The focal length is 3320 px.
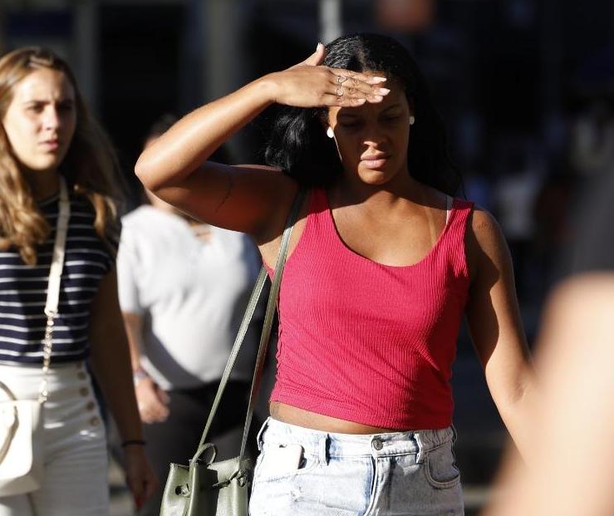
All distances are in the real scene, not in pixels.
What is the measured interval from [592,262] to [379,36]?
422 cm

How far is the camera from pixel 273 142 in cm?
732

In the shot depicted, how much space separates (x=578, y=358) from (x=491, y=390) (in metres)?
4.08

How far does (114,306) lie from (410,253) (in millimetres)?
2162

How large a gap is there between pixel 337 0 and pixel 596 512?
63.8 feet

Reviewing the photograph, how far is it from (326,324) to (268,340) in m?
0.45

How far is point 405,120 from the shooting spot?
7.01 meters

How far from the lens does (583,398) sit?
9.35 feet

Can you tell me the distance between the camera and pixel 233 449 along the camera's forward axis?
10.2 metres

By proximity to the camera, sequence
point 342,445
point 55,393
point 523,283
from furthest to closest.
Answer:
point 523,283 > point 55,393 > point 342,445

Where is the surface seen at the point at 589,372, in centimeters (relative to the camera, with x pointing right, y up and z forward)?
(24, -10, 285)

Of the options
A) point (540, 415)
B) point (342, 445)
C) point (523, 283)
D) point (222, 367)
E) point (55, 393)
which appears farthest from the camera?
point (523, 283)

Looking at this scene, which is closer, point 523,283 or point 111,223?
point 111,223

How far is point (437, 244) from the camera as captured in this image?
6.74 m

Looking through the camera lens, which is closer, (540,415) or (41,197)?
(540,415)

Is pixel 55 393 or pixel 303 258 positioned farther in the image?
pixel 55 393

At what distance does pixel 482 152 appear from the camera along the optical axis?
5023cm

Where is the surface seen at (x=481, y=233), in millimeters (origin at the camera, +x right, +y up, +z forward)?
(362, 50, 6874)

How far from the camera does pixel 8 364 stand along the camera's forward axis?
26.8ft

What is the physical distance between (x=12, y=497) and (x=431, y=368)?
1817mm

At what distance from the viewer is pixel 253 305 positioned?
6898mm

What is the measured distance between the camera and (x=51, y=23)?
3733cm

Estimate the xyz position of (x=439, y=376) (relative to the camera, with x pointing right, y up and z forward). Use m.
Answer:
(0.27, -0.24, 6.71)
